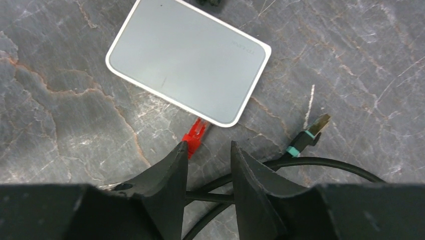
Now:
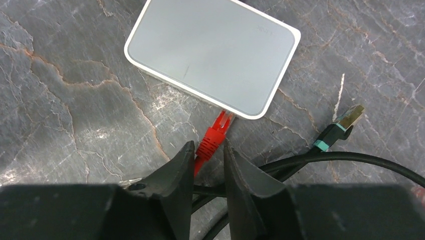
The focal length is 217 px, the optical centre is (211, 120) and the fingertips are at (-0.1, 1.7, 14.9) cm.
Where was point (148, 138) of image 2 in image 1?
[130, 144]
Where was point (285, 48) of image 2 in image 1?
[257, 61]
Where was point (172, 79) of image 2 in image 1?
[151, 89]
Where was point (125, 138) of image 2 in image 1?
[107, 144]
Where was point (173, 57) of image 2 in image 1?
[153, 68]
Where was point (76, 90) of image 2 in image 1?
[60, 98]
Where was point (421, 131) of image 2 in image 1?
[382, 137]
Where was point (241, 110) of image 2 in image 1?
[215, 118]
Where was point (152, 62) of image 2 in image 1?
[132, 72]
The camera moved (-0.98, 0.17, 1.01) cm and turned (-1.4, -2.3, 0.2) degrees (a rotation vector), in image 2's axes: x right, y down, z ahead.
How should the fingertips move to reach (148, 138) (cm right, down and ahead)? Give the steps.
Same point in image 1: (130, 144)
Lens distortion: small
Corrected for the turn = (130, 144) rotated by (1.4, 2.3, -0.2) degrees = (140, 139)
Shift in x = 140 − 148 = -8 px, too small to triangulate
Depth by eye ≈ 16.3 cm
Right of the camera = (x − centre x) × depth ÷ focal length = (148 − 211) × 16.3 ÷ 217 = -4.7 cm
Down from the camera = (y − centre y) × depth ÷ focal length = (138 − 120) × 16.3 ÷ 217 = 1.4 cm
Offset = (right, down, depth) − fingertips = (-4.7, 1.4, 16.3) − (-0.1, 1.7, 14.9) = (-4.6, -0.3, 1.4) cm
Between the fingers? maybe
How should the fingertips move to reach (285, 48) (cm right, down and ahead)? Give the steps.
Same point in image 1: (257, 61)
Lens distortion: small
Corrected for the turn = (257, 61) rotated by (1.4, 2.3, -0.2) degrees = (266, 55)
Shift in x = 266 − 285 = -19 px
Pixels from centre = 266 − 211 = 55 px
Depth = (focal length × move right − pixels from centre × move ahead) ÷ shift = (217 × (-0.98) − 55 × 1.01) ÷ (-19) = (-212.66 − 55.55) ÷ (-19) = -268.21 ÷ (-19) = 14.1 cm
Right of the camera = (x − centre x) × depth ÷ focal length = (285 − 211) × 14.1 ÷ 217 = 4.8 cm
Down from the camera = (y − centre y) × depth ÷ focal length = (48 − 120) × 14.1 ÷ 217 = -4.7 cm
Offset = (right, down, depth) − fingertips = (4.8, -4.7, 14.1) − (-0.1, 1.7, 14.9) = (4.9, -6.4, -0.8) cm
Between the fingers? no
